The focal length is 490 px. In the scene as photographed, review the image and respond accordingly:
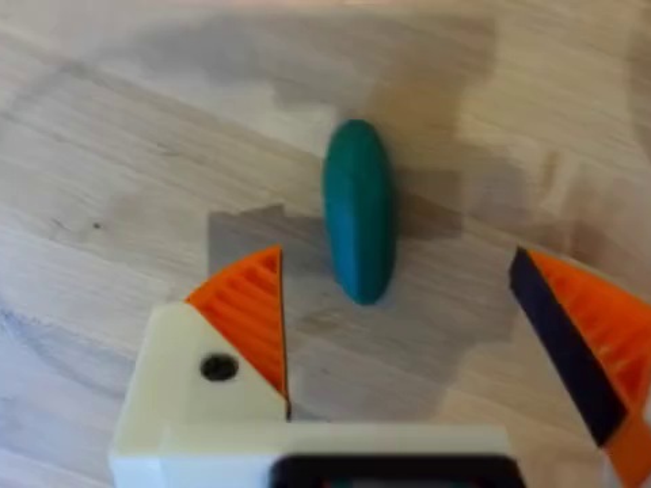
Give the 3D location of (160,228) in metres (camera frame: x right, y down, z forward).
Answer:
(-0.085, -0.008, 0.248)

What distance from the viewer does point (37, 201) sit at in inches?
9.45

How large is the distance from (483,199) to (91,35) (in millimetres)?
207

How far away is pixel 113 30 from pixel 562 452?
0.33 meters

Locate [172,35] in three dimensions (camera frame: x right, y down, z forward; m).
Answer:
(-0.072, -0.098, 0.228)

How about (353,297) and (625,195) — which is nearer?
(353,297)

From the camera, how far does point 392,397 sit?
282 mm

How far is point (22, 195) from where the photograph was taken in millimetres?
239

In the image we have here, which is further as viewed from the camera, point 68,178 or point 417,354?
point 417,354

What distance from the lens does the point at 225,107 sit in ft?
0.78

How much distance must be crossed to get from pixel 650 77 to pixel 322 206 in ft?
0.55

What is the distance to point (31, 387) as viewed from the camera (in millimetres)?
264

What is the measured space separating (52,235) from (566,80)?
26.7 cm

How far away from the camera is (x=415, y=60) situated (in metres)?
0.24

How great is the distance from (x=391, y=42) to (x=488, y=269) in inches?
4.92

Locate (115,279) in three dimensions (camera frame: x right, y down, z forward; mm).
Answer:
(-111, 19, 253)

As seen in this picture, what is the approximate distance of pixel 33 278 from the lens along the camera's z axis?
0.25m

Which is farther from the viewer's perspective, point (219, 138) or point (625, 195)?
point (625, 195)

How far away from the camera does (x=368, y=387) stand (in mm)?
280

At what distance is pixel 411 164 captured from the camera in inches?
9.90

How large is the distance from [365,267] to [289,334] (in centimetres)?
6.5
